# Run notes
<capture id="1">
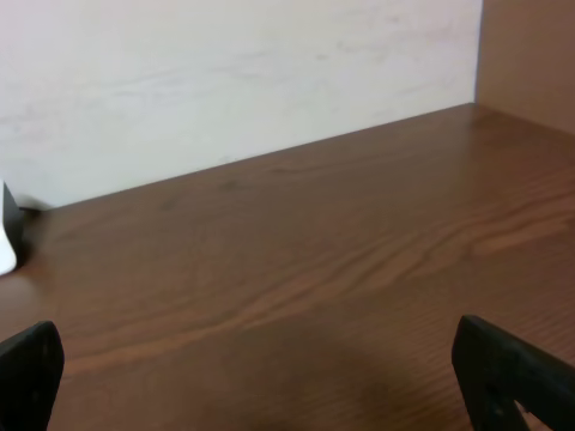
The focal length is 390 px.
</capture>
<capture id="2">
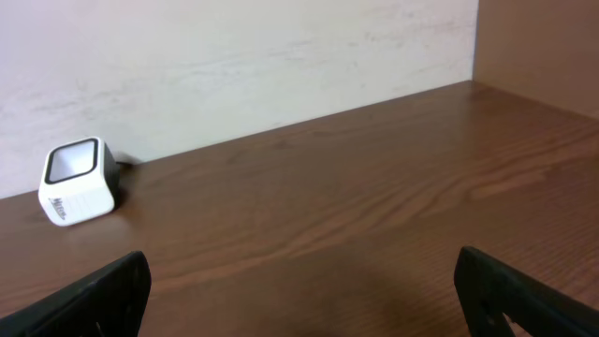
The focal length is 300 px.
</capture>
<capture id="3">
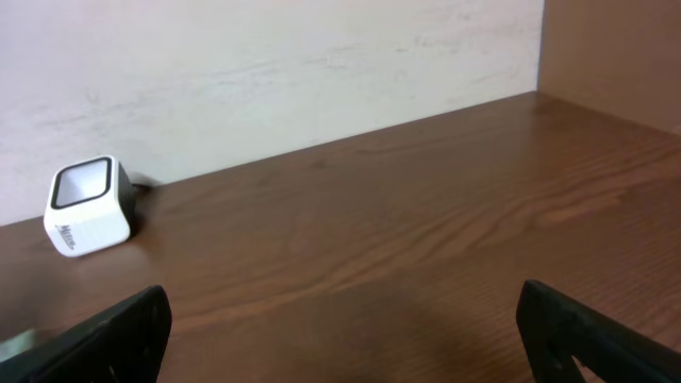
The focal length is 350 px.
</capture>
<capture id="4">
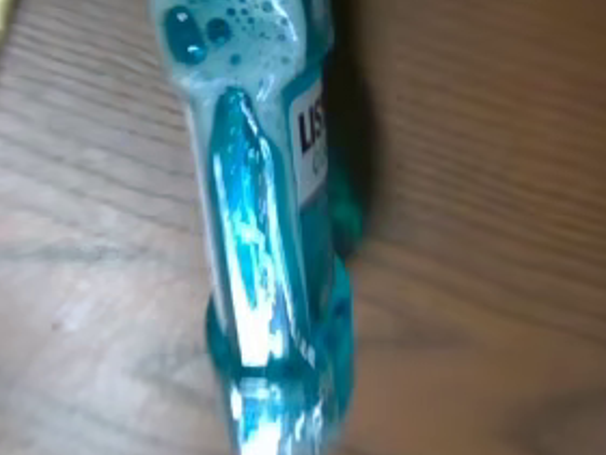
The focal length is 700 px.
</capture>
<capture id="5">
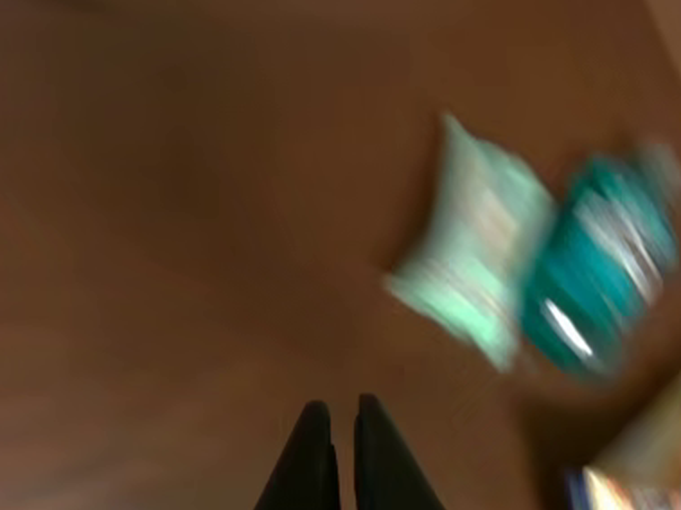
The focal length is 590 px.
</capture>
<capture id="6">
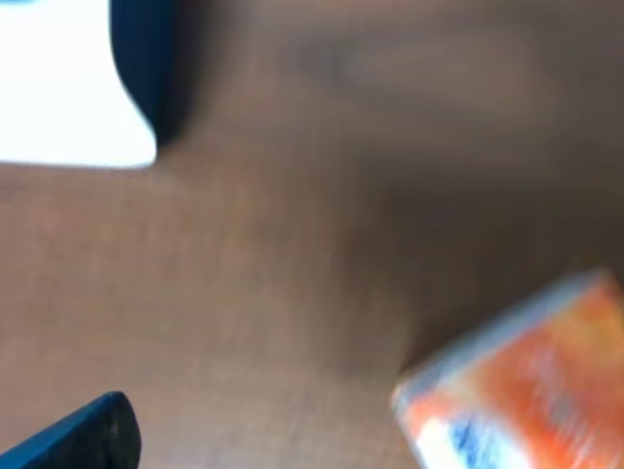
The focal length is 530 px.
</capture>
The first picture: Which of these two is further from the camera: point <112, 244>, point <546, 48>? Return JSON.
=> {"estimate": "point <546, 48>"}
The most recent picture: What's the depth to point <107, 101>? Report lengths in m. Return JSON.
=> {"estimate_m": 0.166}
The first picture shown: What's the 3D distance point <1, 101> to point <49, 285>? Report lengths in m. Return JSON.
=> {"estimate_m": 0.263}
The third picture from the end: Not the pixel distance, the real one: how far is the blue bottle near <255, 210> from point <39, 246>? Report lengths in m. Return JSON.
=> {"estimate_m": 0.106}
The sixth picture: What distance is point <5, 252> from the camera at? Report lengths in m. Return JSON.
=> {"estimate_m": 0.203}
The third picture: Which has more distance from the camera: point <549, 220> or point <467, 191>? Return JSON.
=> {"estimate": "point <467, 191>"}
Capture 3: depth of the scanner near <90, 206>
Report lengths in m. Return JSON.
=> {"estimate_m": 0.428}
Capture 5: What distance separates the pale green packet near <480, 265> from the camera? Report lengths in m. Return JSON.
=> {"estimate_m": 0.344}
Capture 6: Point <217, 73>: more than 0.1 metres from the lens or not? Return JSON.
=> {"estimate": true}
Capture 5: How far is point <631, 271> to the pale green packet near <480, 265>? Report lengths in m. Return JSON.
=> {"estimate_m": 0.113}
